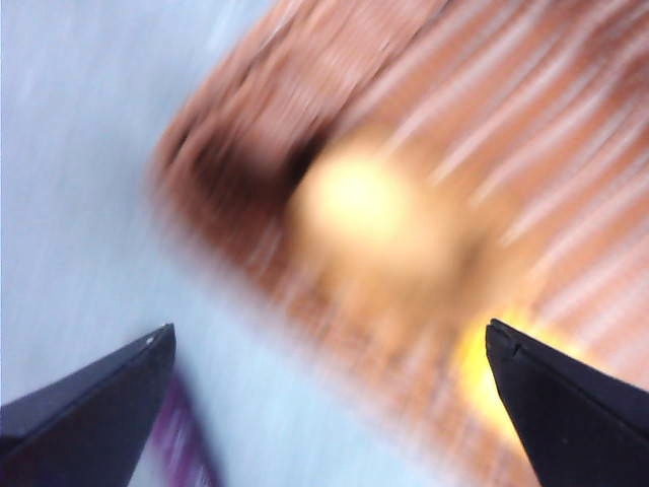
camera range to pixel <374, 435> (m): 0.34
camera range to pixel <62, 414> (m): 0.07
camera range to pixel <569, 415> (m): 0.08
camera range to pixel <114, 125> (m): 0.35
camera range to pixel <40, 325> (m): 0.33
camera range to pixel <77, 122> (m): 0.35
